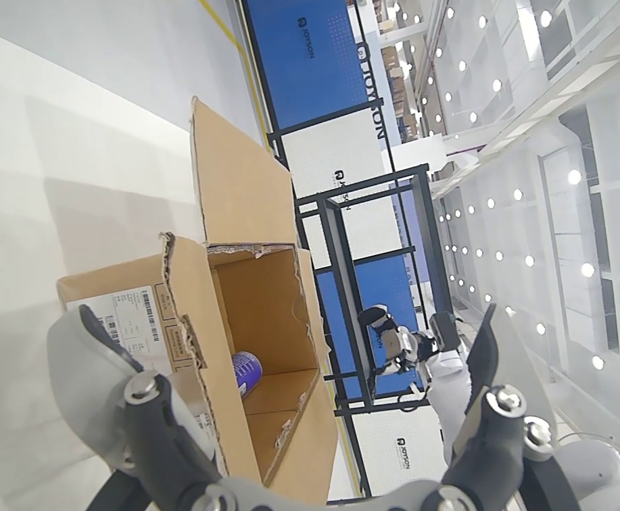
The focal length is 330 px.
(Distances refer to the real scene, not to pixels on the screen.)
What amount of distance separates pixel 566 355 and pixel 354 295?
5.227 metres

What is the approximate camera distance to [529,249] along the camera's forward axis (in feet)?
17.056

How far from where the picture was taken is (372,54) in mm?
3222

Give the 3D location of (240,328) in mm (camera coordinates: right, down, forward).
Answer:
(-128, 134, 591)

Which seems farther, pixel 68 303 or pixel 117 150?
pixel 117 150

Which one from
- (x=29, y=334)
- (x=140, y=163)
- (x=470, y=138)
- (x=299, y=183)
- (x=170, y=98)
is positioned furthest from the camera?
(x=470, y=138)

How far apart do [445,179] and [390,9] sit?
2884 millimetres

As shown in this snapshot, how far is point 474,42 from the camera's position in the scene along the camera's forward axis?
5.094 meters

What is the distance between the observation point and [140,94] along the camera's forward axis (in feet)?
5.428

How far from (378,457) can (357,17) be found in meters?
4.191

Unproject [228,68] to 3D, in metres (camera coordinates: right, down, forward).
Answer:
(-0.664, -1.519, 2.824)

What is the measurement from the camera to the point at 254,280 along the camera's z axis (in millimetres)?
583

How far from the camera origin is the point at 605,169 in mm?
3896

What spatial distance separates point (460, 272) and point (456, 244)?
59.1cm

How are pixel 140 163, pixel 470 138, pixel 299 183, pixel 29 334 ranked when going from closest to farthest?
pixel 29 334 < pixel 140 163 < pixel 299 183 < pixel 470 138

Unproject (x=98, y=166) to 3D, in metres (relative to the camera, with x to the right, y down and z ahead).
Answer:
(-0.248, -0.104, 0.400)

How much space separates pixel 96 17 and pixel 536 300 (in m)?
6.293

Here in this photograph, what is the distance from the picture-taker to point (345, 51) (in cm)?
319.7

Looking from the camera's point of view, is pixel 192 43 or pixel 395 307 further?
pixel 395 307

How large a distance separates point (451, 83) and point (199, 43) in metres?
4.997

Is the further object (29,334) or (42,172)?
(42,172)

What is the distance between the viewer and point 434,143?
4.747 m

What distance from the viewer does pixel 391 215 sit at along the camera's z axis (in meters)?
3.148
